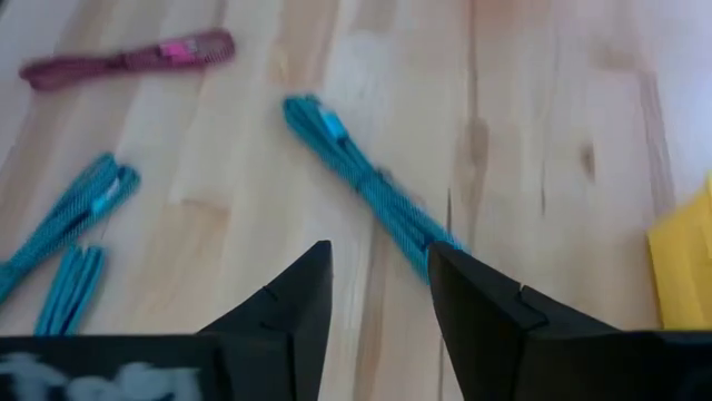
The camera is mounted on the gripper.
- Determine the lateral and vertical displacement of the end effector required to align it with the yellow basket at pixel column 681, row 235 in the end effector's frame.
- Go 15.2 centimetres to the right and 2.3 centimetres down.
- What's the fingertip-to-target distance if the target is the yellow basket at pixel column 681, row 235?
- 16.7 centimetres from the fingertips.
